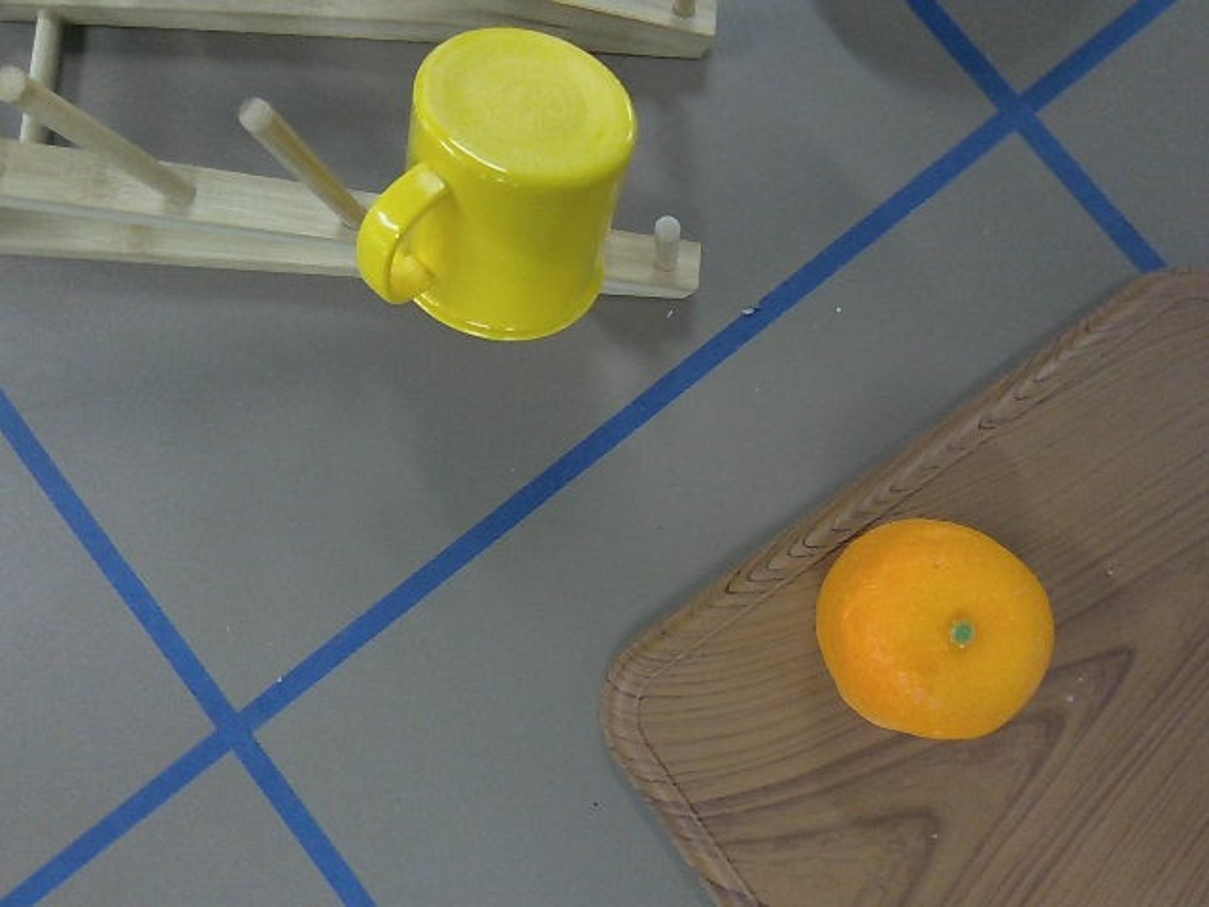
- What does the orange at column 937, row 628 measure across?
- ~7.4 centimetres
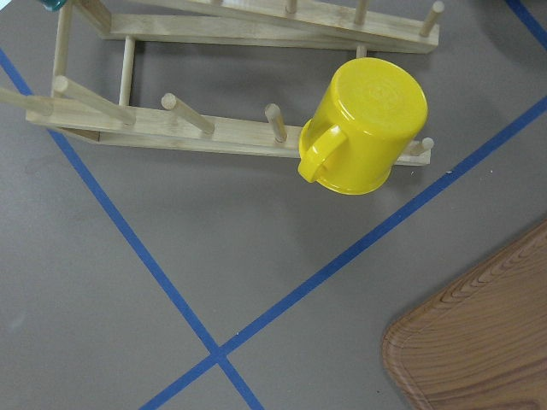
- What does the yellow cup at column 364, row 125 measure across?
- ~6.3 centimetres
